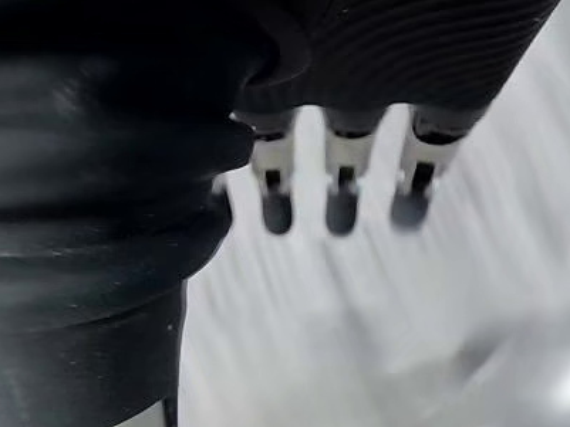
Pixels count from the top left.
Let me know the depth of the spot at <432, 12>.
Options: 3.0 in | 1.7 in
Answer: 3.0 in
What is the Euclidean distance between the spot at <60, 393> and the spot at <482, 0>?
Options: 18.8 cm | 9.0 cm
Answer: 9.0 cm
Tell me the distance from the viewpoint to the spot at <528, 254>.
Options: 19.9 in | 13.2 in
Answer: 19.9 in
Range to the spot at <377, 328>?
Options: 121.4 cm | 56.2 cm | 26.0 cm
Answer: 56.2 cm
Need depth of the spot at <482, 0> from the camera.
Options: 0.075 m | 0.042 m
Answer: 0.075 m
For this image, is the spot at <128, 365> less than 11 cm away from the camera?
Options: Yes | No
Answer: Yes
